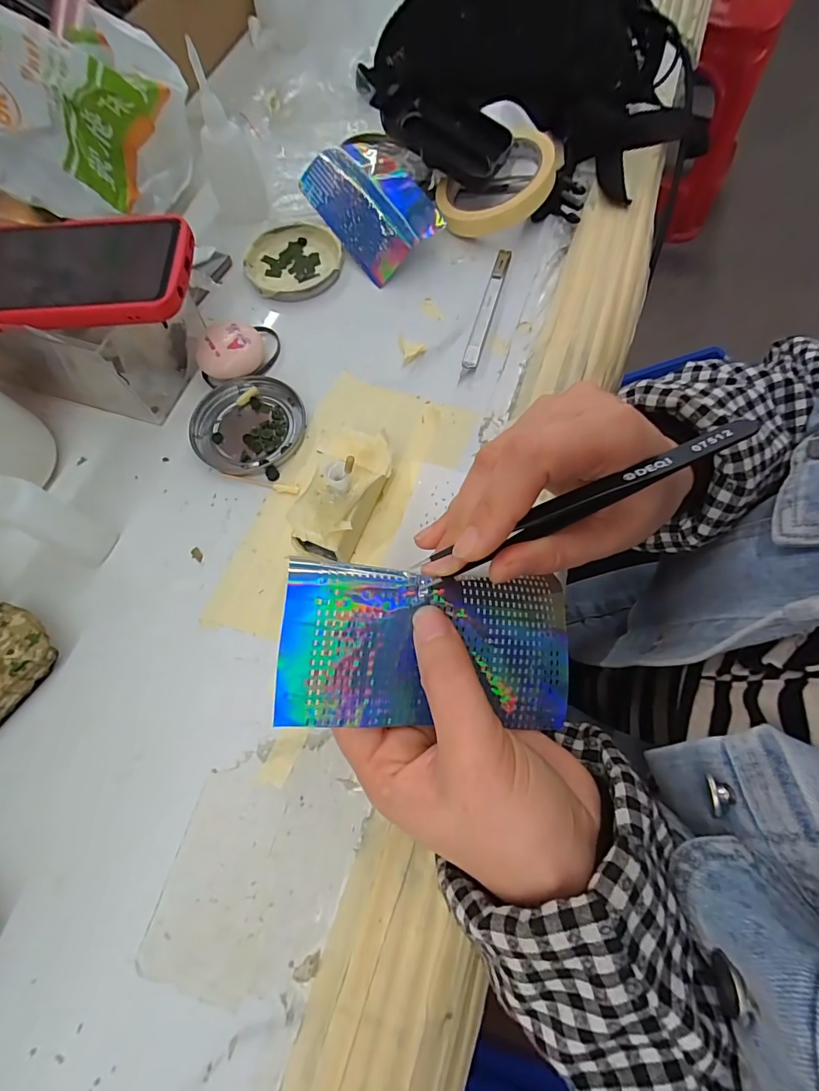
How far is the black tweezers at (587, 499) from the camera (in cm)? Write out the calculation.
Edges: (463, 567), (753, 434)
Physical size across the view ≈ 11.8 cm
Size in pixels = √((753 - 463)² + (567 - 434)²) = 319 px
Focal length ≈ 450 px
Distance = focal length · physical size / size in pixels = 450 · 11.8 / 319 = 16.6 cm
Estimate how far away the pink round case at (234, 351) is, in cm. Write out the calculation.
Edges: (196, 351), (265, 351)
Physical size across the view ≈ 5.1 cm
Size in pixels = 265 - 196 = 69 px
Distance = focal length · physical size / size in pixels = 450 · 5.1 / 69 = 33.3 cm
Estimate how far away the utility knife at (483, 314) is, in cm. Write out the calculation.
Edges: (506, 250), (465, 377)
Physical size across the view ≈ 10.5 cm
Size in pixels = √((506 - 465)² + (377 - 250)²) = 133 px
Distance = focal length · physical size / size in pixels = 450 · 10.5 / 133 = 35.5 cm
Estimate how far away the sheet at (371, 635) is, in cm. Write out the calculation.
Edges: (279, 643), (568, 656)
Physical size across the view ≈ 12.2 cm
Size in pixels = √((568 - 279)² + (656 - 643)²) = 289 px
Distance = focal length · physical size / size in pixels = 450 · 12.2 / 289 = 19.0 cm
